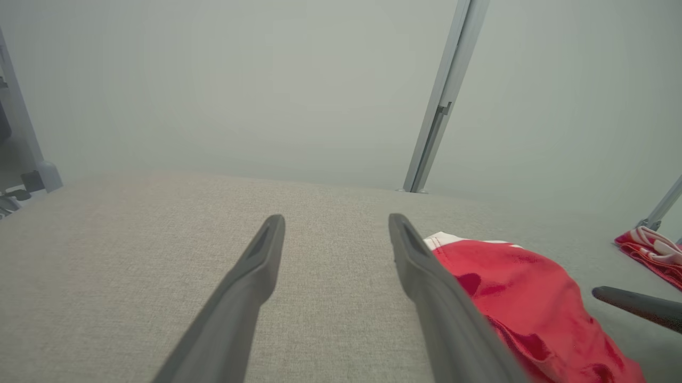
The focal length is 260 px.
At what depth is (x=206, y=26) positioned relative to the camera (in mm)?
536

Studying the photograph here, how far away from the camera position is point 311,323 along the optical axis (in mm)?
204

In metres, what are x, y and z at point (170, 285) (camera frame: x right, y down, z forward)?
(-0.142, 0.069, 0.216)

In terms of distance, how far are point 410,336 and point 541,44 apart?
78.2 cm

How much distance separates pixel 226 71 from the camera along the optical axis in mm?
581

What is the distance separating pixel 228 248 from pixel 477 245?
0.786 feet

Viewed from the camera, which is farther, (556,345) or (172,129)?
(172,129)

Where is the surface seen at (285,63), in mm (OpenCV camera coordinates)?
(-125, -319, 590)

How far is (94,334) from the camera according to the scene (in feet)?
0.57

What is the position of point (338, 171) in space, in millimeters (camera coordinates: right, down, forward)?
(-5, -89, 735)

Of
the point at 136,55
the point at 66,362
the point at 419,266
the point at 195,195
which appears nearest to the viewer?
the point at 419,266

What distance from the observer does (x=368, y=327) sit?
0.21m

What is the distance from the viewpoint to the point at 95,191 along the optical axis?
0.33 metres

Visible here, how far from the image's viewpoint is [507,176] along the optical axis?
805mm

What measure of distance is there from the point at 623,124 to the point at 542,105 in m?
0.29

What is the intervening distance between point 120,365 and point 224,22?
0.62 meters

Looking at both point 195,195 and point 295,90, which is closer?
point 195,195

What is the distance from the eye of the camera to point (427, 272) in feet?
0.24

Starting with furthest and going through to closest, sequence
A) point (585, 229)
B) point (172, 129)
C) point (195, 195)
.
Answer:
1. point (172, 129)
2. point (585, 229)
3. point (195, 195)

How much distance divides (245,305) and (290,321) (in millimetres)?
155

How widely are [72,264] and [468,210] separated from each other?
49.8 centimetres

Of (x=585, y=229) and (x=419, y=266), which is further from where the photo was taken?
(x=585, y=229)

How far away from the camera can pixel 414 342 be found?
203mm
